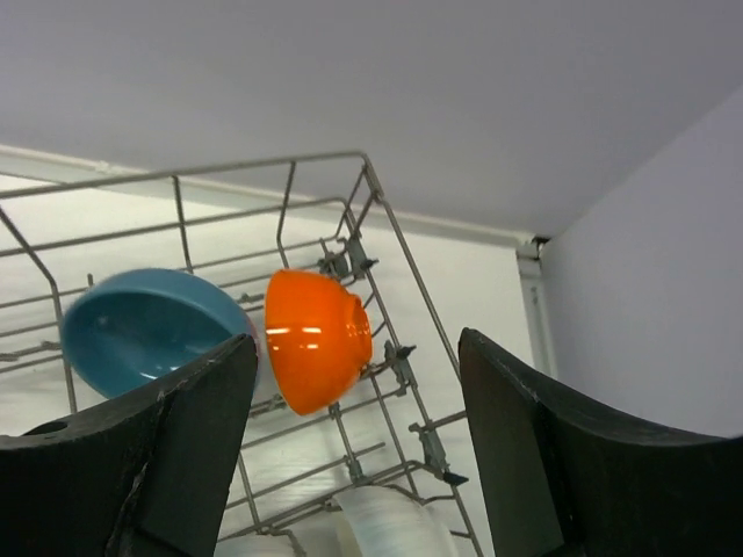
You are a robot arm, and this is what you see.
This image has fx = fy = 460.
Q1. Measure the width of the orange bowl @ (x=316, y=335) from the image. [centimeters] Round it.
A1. I'd put it at 8 centimeters.

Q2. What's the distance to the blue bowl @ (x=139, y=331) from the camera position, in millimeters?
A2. Depth: 292 millimeters.

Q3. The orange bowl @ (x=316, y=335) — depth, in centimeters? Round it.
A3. Maybe 33 centimeters.

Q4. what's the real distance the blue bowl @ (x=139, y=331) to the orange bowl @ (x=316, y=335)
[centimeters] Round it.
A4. Around 11 centimeters, point to point.

